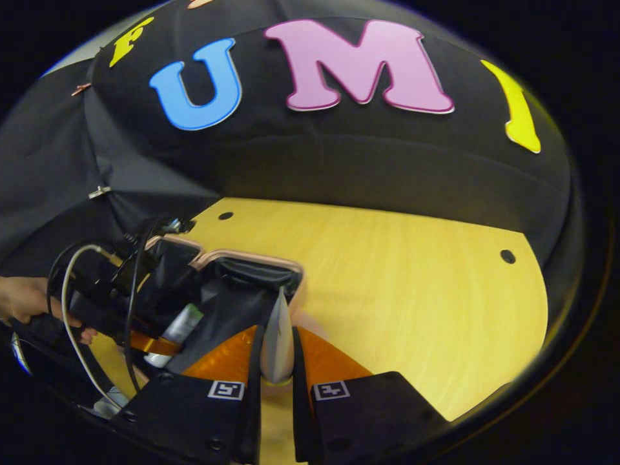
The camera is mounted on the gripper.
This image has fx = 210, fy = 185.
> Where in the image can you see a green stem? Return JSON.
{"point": null}
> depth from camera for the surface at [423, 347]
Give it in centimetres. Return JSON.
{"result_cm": 23.6}
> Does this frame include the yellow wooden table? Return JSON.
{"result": true}
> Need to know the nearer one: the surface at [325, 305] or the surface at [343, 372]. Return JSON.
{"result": "surface at [343, 372]"}
